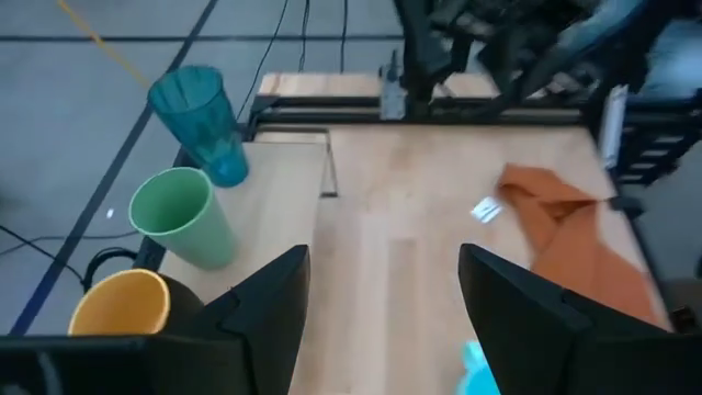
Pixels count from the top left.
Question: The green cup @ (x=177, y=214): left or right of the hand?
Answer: left

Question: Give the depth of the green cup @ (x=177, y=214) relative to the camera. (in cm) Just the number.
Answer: 41.0

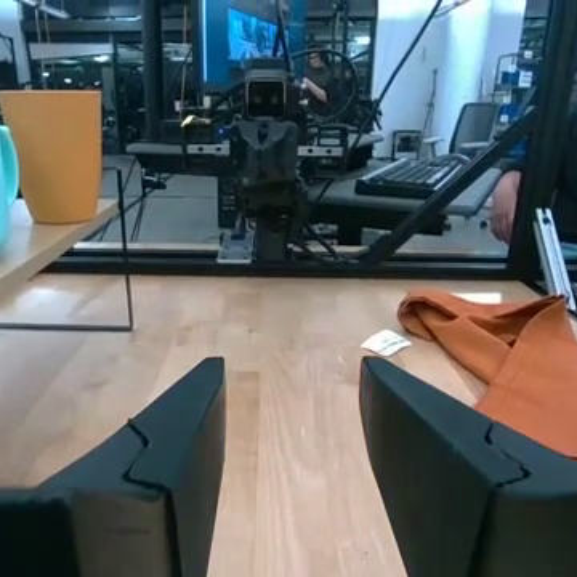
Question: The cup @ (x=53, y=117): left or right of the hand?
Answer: left

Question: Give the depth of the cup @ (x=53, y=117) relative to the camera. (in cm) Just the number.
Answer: 38.5

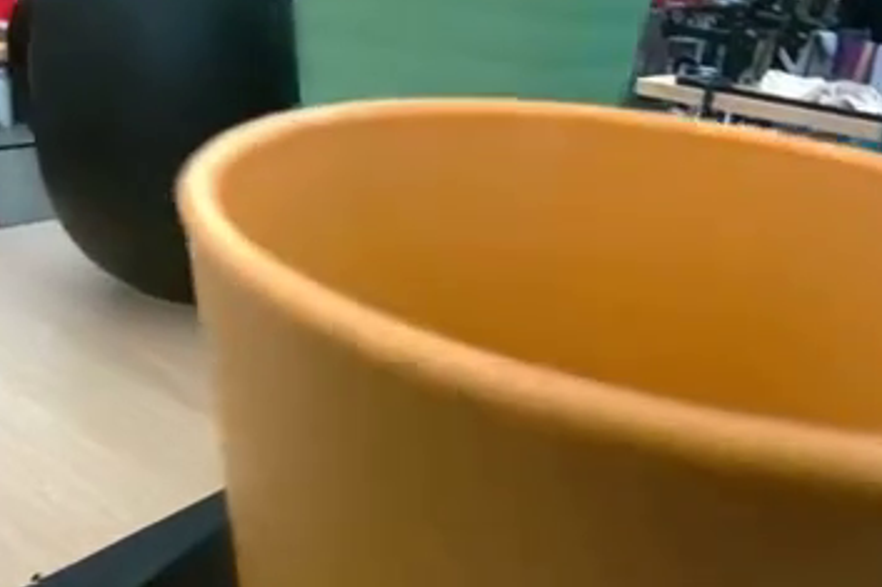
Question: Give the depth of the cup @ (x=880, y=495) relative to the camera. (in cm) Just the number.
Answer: 3.6

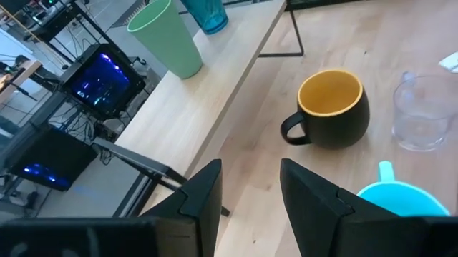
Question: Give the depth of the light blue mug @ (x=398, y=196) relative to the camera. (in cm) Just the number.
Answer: 25.7

